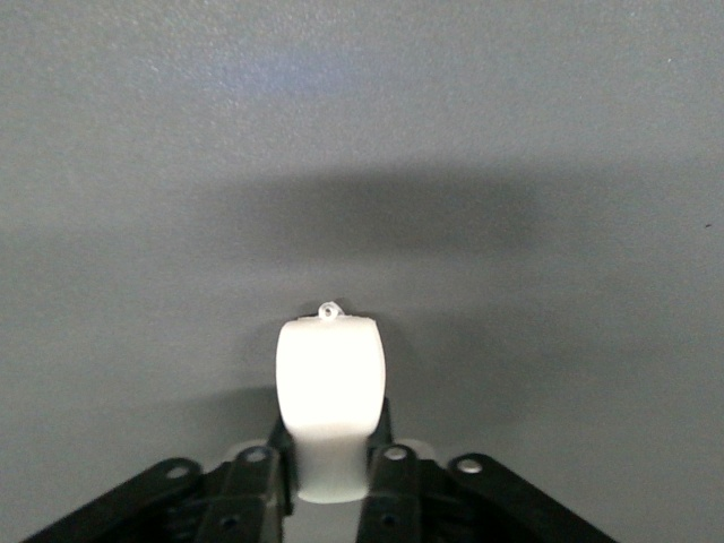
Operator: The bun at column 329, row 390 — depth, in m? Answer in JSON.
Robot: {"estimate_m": 0.129}
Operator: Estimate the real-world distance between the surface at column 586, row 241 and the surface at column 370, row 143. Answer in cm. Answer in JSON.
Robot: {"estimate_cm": 8.1}
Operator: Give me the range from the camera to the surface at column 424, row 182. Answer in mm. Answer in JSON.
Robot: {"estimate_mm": 141}
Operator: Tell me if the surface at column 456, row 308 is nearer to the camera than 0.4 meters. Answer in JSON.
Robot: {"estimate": true}
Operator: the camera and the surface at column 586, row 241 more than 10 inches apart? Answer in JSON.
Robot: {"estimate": false}
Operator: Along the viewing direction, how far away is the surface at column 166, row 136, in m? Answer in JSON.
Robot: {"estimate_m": 0.133}
